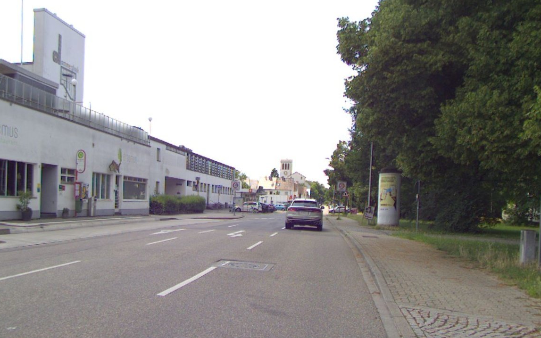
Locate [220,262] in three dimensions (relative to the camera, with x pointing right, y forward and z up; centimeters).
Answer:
(-104, 940, -185)

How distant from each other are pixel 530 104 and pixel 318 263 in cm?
513

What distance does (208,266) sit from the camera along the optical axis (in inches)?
351

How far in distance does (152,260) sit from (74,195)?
16451 mm

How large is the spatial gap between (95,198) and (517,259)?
2212 cm

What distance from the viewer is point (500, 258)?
11048 mm

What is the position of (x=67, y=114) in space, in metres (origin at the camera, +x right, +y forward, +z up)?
(-10.95, 24.02, 2.88)

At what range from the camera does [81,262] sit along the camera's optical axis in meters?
8.70

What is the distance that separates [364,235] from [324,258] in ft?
22.4

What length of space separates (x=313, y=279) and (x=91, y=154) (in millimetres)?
21169

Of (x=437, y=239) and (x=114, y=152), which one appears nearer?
(x=437, y=239)

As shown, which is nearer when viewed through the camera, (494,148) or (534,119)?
(534,119)

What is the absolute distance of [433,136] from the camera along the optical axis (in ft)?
44.1

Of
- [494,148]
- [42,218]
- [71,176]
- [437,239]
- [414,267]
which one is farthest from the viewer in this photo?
[71,176]

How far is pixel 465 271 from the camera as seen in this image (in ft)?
32.4

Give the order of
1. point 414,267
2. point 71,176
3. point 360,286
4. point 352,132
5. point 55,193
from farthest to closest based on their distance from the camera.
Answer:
point 352,132, point 71,176, point 55,193, point 414,267, point 360,286

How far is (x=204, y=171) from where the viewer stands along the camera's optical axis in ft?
231

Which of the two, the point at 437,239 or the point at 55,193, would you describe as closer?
the point at 437,239

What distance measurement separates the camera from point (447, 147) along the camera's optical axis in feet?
43.9

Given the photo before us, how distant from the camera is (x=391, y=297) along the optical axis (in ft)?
23.6

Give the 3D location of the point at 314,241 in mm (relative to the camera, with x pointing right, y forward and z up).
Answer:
(1402, 15394, -2284)

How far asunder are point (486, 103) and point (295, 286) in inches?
282

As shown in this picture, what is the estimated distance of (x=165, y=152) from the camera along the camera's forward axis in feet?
173
